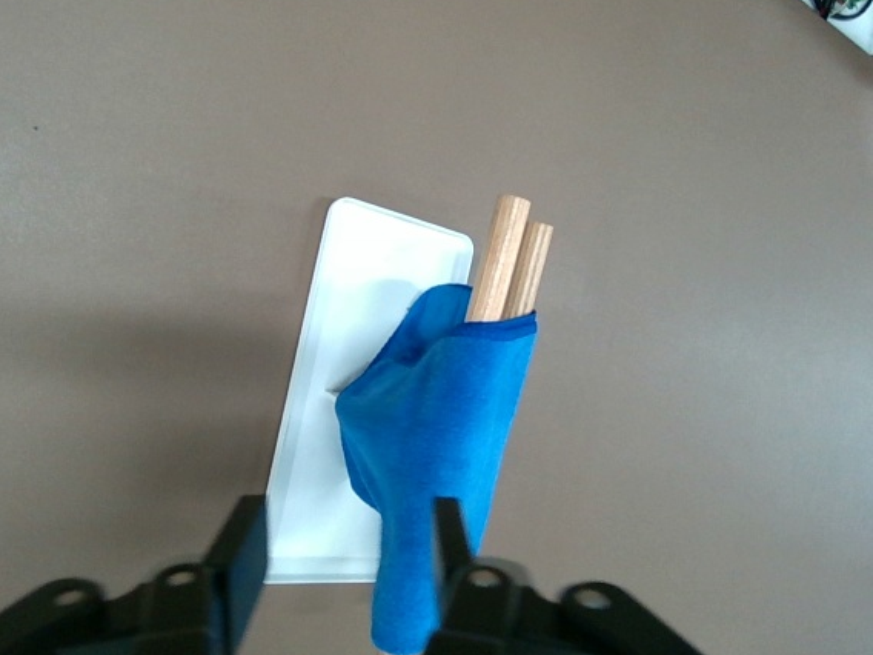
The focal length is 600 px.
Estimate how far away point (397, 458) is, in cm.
28.0
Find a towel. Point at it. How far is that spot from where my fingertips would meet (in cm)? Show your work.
Where the fingertips would meet: pixel (348, 553), depth ≈ 16.4 cm
Towel: pixel (428, 417), depth ≈ 27.2 cm
Forward = object depth − fingertip depth = 27.2 − 16.4 = 10.8 cm
Right of the fingertips ≈ 2.9 cm
Down from the fingertips ≈ -2.2 cm
Distance = √(forward² + right² + down²) = √(10.8² + 2.9² + (-2.2)²) = 11.4 cm
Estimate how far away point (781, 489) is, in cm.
63.6
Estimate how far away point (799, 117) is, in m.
0.588
